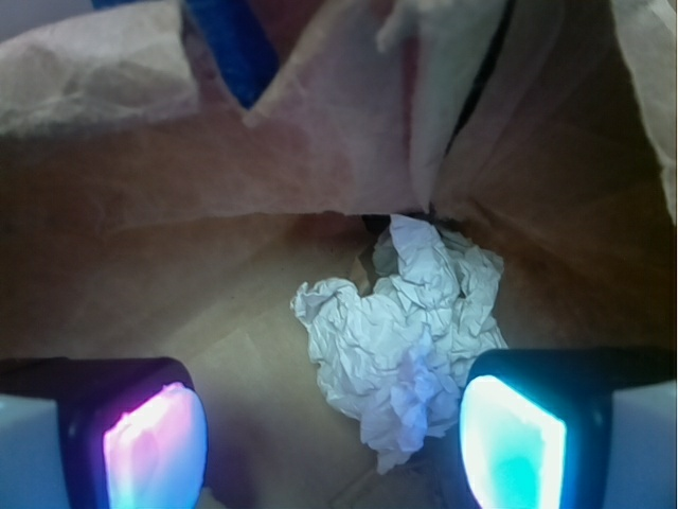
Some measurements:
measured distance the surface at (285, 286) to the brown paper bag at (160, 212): 55 millimeters
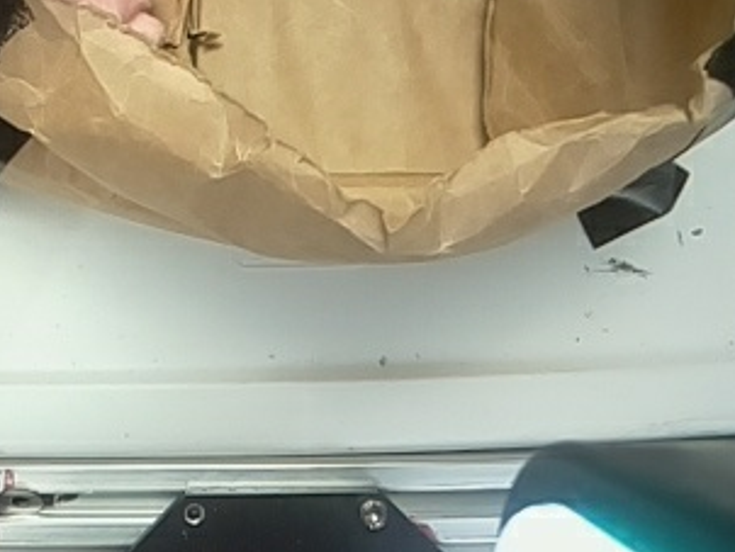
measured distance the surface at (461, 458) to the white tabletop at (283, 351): 71 millimeters
